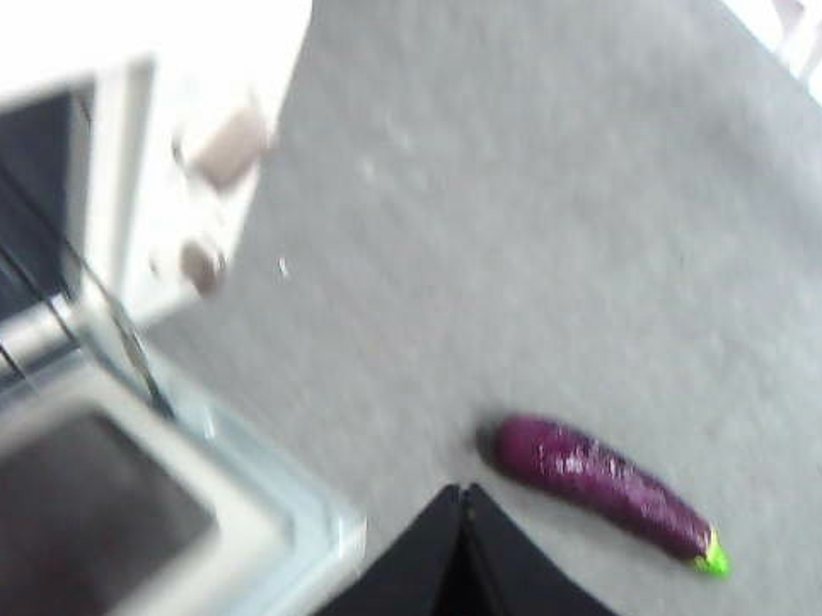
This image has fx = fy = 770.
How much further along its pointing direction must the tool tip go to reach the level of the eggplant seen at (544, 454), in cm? 28 cm more.
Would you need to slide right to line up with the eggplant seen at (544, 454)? Yes.
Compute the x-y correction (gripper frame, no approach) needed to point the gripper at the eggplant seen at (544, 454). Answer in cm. Go 5 cm to the right and 13 cm down.
